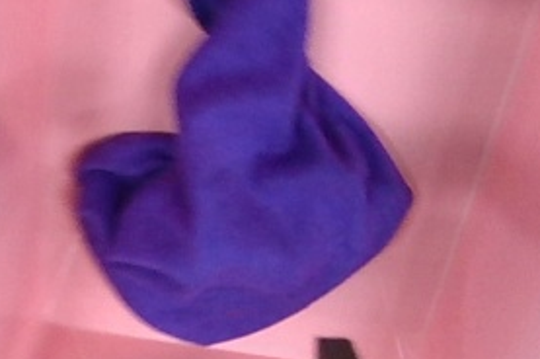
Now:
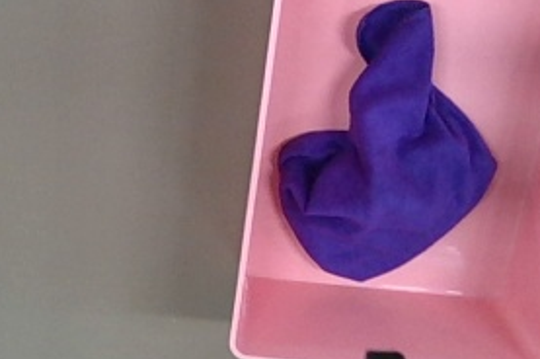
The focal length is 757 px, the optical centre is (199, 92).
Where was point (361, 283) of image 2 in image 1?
[206, 347]
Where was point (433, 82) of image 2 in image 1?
[311, 68]
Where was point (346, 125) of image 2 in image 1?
[176, 128]
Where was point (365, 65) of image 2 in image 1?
[203, 36]
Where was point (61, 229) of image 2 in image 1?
out of view
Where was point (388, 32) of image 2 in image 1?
out of view
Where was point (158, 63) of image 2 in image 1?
out of view
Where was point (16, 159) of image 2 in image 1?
out of view
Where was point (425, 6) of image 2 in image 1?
out of view
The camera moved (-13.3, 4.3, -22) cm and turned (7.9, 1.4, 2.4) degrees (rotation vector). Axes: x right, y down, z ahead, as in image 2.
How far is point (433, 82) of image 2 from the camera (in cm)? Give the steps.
In image 1: (311, 68)
Lens distortion: small
Corrected for the turn = (311, 68) rotated by (-7.9, -1.4, -2.4) degrees = (294, 168)
Parallax in x = 294 − 433 = -139 px
Pixels from centre = 294 − 199 = 95 px
Depth = (focal length × move right − pixels from centre × move ahead) ÷ parallax = (757 × (-13.3) − 95 × (-22)) ÷ (-139) = (-10068.1 − (-2090)) ÷ (-139) = -7978.1 ÷ (-139) = 57.4 cm
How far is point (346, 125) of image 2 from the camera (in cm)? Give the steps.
In image 1: (176, 128)
Lens distortion: small
Corrected for the turn = (176, 128) rotated by (-7.9, -1.4, -2.4) degrees = (161, 235)
Parallax in x = 161 − 346 = -185 px
Pixels from centre = 161 − 199 = -38 px
Depth = (focal length × move right − pixels from centre × move ahead) ÷ parallax = (757 × (-13.3) − (-38) × (-22)) ÷ (-185) = (-10068.1 − 836) ÷ (-185) = -10904.1 ÷ (-185) = 58.9 cm
